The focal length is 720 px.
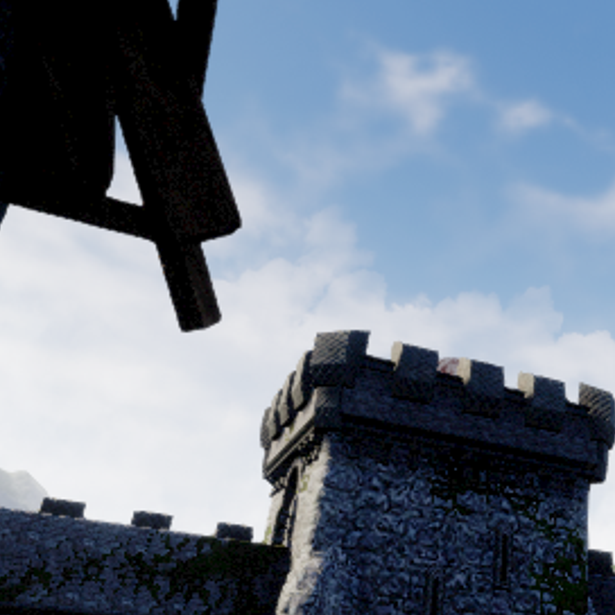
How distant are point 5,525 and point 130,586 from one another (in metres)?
3.97

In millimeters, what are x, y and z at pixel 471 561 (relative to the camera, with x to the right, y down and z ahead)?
(5535, 8340, 23210)

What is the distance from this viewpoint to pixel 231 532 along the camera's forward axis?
2893 centimetres

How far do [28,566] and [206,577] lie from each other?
499 centimetres

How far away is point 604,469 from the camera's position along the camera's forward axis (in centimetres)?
2502

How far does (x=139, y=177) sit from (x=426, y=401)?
21427mm

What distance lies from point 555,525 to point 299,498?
9.00 m

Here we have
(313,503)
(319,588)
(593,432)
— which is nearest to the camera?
(319,588)

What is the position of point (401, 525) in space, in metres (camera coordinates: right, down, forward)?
(3.23, 7.01, 23.24)

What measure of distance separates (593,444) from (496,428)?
4.00m

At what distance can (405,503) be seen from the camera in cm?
2353

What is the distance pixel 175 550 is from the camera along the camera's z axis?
24.3 m

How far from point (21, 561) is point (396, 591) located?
10944 mm

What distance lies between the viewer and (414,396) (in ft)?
79.1

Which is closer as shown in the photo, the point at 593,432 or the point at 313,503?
the point at 313,503

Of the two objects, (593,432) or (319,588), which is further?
(593,432)

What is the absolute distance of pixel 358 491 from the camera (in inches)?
921

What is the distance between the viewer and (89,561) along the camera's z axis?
78.1 ft

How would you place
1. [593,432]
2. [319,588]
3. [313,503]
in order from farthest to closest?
[593,432] → [313,503] → [319,588]

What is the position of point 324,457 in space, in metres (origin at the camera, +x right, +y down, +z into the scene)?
(0.82, 4.85, 23.88)

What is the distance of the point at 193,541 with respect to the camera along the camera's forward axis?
24.5m

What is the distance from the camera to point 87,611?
2324 cm
